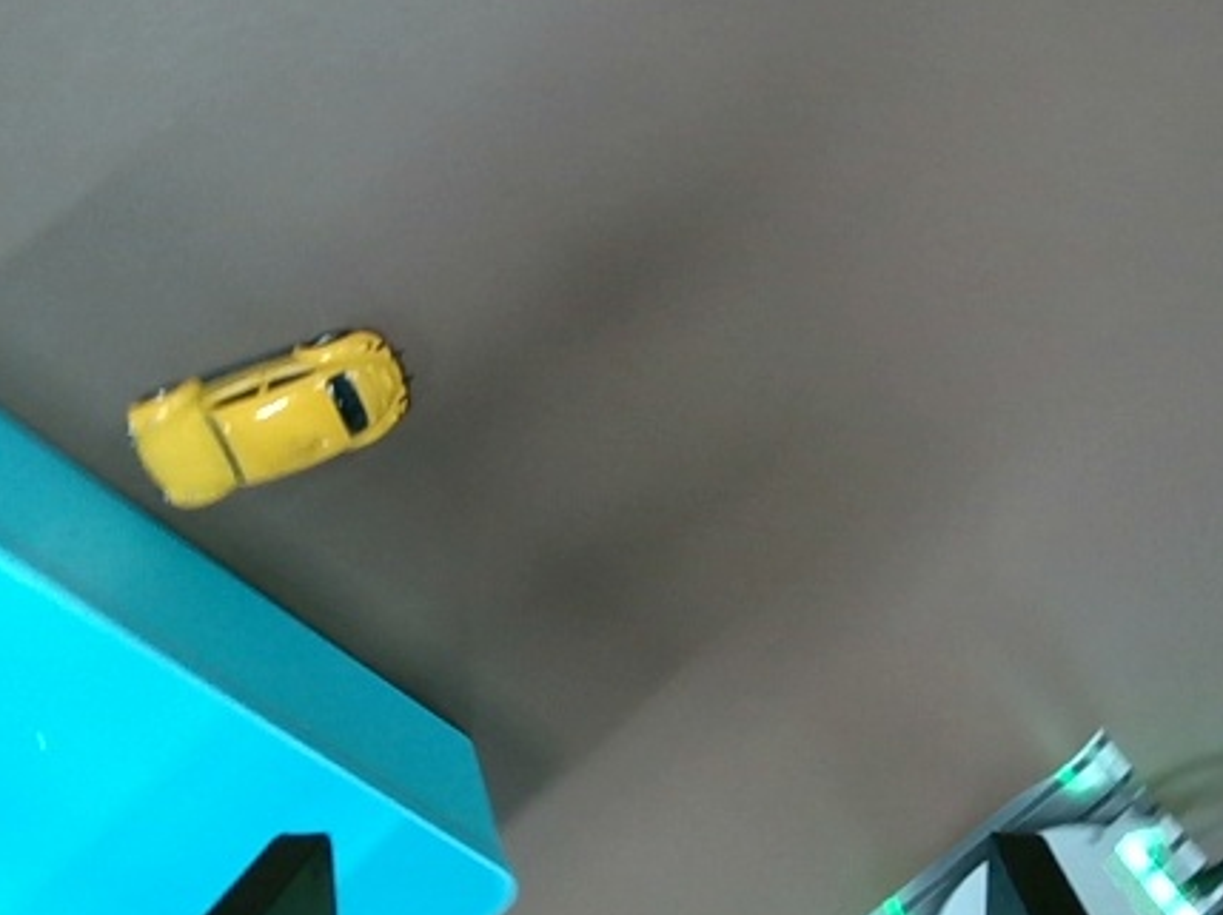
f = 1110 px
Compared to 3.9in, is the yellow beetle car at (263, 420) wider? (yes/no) No
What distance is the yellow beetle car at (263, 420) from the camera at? 42.9cm
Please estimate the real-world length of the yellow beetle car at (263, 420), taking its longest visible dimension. 10.6cm
